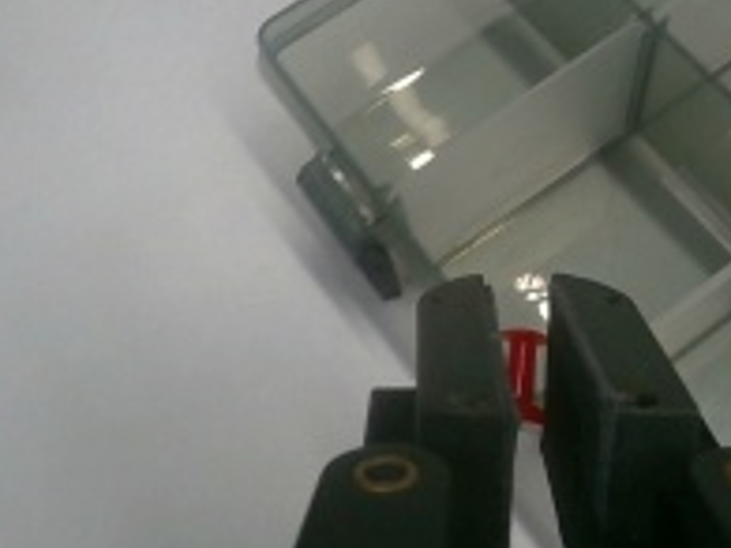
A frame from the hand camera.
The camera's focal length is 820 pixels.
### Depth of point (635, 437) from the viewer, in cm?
About 7.1 cm.

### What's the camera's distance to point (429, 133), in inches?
About 7.9 in.

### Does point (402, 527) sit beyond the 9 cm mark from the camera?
No.

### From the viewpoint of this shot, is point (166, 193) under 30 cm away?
Yes.

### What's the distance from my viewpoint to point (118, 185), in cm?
About 21.3 cm.

